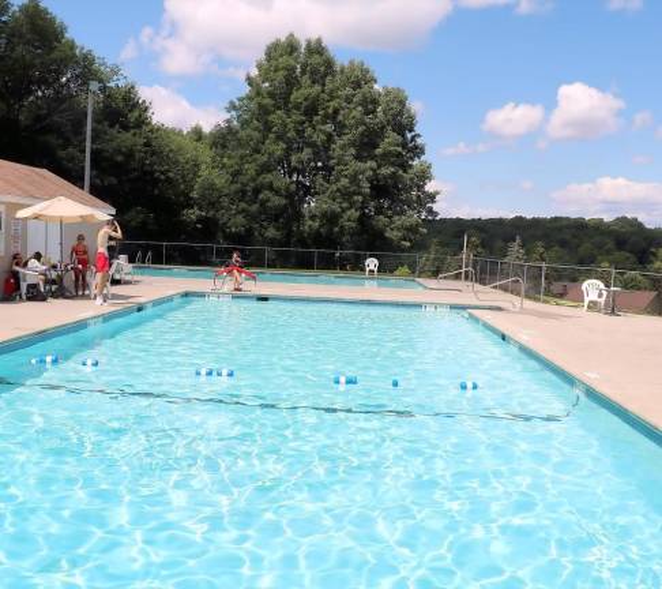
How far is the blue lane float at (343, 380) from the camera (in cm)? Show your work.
Edges: (333, 380), (357, 380)
True size ≈ 31.4 cm
Apparent size = 357 - 333 = 24 px
Focal length ≈ 690 px
Distance = focal length · true size / apparent size = 690 · 31.4 / 24 = 902.8 cm
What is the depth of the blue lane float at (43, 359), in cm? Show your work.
Edges: (30, 360), (59, 359)
True size ≈ 38.4 cm
Apparent size = √((59 - 30)² + (360 - 359)²) = 29 px
Distance = focal length · true size / apparent size = 690 · 38.4 / 29 = 913.7 cm
